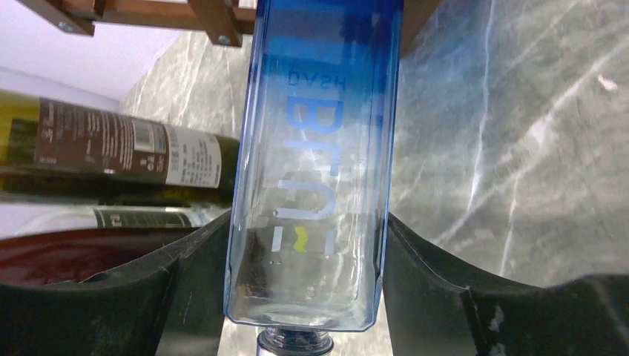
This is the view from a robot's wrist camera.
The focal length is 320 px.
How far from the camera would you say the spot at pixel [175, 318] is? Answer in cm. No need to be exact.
8 cm

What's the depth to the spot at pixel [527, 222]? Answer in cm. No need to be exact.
15 cm

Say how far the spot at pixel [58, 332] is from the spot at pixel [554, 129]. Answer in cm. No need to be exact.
19 cm

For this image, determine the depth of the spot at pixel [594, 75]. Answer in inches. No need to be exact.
6 in

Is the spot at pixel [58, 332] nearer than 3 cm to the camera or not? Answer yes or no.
no

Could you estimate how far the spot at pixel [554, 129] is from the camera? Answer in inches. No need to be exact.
6 in

